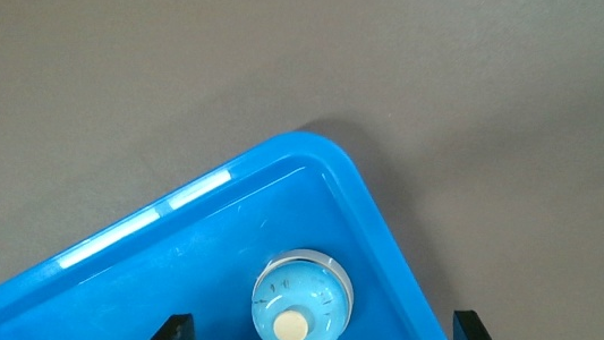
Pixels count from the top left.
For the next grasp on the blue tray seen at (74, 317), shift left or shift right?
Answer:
Left, as far as I can tell.
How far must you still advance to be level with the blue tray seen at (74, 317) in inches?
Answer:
The blue tray seen at (74, 317) is 5.4 in ahead.
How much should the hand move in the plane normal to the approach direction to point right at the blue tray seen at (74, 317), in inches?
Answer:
The in-plane displacement from the gripper axis to the blue tray seen at (74, 317) amounts to 7.3 in left and 2.7 in down.
